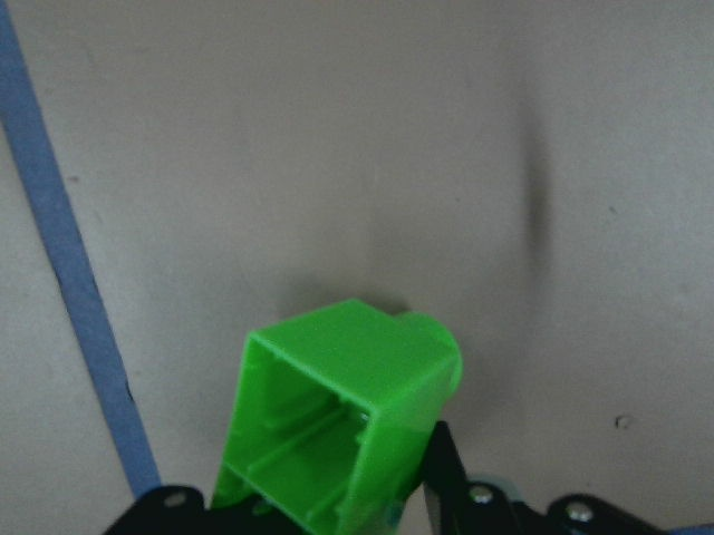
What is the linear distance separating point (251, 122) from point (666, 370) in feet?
0.462

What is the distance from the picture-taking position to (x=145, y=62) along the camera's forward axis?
12.2cm

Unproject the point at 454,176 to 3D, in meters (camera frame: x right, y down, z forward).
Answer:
(0.024, -0.023, 0.134)

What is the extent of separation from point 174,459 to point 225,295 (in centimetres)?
5.9

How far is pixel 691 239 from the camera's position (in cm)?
14.2

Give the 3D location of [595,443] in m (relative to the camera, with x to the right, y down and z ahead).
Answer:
(0.074, 0.057, 0.164)

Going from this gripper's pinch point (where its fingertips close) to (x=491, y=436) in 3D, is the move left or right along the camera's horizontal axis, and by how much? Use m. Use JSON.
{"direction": "right", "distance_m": 0.029}

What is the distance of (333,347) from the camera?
11.5 cm

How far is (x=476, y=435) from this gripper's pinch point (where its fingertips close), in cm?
2.5

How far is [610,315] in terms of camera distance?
14.9 centimetres

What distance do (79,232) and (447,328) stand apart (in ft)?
0.337

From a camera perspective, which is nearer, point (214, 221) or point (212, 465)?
point (214, 221)

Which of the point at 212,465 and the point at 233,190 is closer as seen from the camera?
the point at 233,190

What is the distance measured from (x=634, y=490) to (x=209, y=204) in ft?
0.538

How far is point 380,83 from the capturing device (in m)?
0.126

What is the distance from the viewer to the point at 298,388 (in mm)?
124

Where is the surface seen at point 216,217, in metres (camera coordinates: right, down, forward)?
(-0.038, -0.012, 0.135)

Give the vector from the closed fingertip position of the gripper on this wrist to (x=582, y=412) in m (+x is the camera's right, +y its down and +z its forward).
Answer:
(0.057, -0.014, 0.000)

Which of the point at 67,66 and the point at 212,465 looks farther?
the point at 212,465

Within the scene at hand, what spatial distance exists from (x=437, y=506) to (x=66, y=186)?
12.2 centimetres

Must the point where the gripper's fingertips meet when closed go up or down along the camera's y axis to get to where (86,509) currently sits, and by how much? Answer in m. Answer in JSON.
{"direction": "down", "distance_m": 0.019}

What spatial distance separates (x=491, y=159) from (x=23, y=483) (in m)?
0.172

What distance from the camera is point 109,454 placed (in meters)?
0.158

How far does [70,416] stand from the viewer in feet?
0.503

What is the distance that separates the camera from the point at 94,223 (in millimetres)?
134
